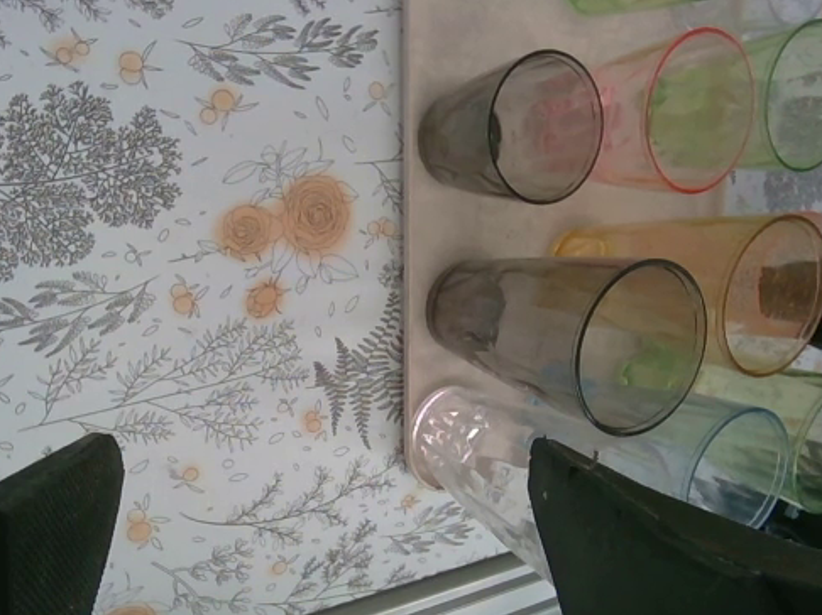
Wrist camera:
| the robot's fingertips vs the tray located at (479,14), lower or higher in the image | lower |
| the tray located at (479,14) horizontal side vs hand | right |
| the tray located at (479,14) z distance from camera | 383 mm |
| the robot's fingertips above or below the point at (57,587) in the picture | above |
